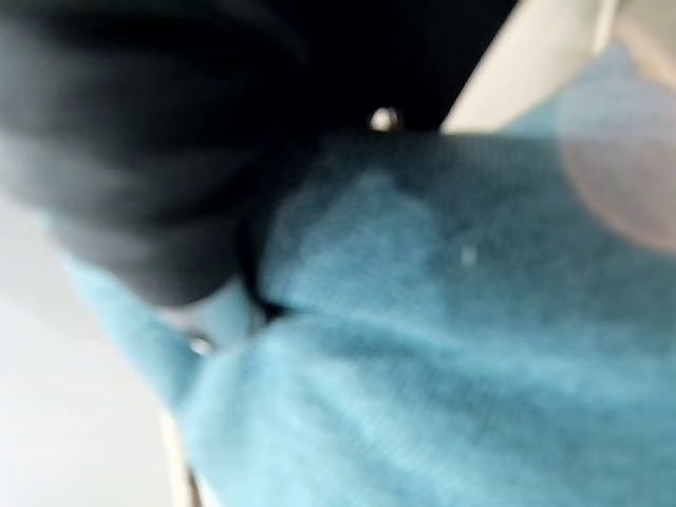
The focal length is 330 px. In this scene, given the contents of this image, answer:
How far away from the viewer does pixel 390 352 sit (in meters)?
0.075

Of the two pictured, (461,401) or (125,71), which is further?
(461,401)

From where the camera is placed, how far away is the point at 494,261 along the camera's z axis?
68 mm

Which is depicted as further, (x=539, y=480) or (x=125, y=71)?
(x=539, y=480)

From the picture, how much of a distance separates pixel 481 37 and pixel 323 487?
107 mm

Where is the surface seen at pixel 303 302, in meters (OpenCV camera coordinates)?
(-0.004, 0.008, 0.077)

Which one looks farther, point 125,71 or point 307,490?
point 307,490

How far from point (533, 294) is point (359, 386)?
0.041m

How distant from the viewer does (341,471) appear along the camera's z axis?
0.078m

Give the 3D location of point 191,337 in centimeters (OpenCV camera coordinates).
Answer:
(-3.4, 1.8, 8.6)

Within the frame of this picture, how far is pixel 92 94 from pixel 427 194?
2.33 inches

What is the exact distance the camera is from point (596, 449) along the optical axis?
0.227 feet

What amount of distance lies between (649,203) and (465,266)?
46 mm

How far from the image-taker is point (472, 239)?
0.226ft

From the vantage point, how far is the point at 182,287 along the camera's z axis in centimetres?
7.2

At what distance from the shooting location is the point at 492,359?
0.230ft

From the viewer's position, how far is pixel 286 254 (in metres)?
0.075
